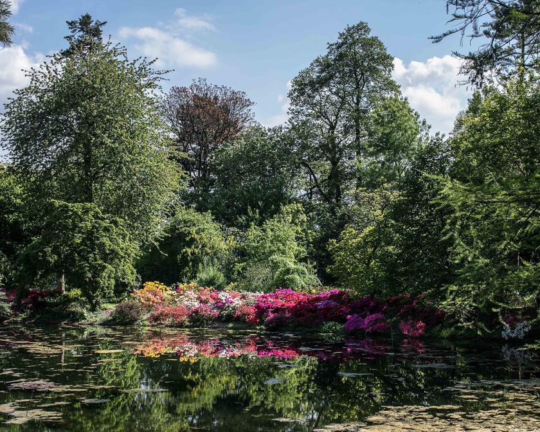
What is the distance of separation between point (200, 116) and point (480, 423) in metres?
32.7

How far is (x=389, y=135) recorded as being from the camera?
97.9ft

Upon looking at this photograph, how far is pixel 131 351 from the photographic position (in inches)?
467

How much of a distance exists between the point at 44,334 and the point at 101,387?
27.5 feet

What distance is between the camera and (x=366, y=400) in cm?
697

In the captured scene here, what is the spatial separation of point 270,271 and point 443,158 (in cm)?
1140

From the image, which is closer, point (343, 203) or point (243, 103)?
point (343, 203)

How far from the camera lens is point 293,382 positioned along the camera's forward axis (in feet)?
27.2

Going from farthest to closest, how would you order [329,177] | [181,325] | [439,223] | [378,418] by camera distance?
[329,177] → [181,325] → [439,223] → [378,418]

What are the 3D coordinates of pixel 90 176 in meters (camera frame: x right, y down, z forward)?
(-7.31, -1.61, 21.70)

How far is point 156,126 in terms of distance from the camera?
2366 centimetres

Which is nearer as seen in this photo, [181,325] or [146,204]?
[181,325]

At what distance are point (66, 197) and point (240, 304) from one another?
8.83 m

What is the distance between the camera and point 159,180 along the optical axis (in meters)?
22.4

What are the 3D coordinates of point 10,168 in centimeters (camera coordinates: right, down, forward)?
(-1080, -199, 2214)

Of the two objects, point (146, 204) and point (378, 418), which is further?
point (146, 204)

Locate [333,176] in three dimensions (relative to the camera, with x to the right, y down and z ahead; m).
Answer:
(3.85, -2.38, 32.03)

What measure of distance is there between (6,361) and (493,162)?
11451mm

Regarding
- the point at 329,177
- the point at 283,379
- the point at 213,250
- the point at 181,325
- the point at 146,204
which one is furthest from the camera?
the point at 329,177

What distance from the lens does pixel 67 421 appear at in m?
5.88

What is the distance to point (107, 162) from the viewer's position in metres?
21.7

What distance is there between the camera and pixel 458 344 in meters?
12.9

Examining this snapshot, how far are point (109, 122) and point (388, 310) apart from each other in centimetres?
1341
